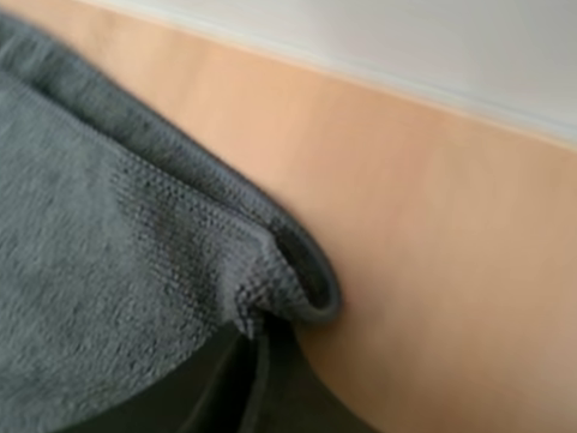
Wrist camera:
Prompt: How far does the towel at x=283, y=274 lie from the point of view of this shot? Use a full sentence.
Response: Looking through the camera, the towel at x=283, y=274 is about 11.6 cm away.

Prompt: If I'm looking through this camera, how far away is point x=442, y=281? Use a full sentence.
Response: Measured from the camera, point x=442, y=281 is 11.1 cm away.

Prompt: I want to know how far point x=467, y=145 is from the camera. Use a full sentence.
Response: In camera coordinates, point x=467, y=145 has a depth of 11.4 cm.

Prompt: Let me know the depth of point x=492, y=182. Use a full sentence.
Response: Point x=492, y=182 has a depth from the camera of 11.0 cm.

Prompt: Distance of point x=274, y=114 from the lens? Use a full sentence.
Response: The z-distance from the camera to point x=274, y=114 is 13.5 cm.

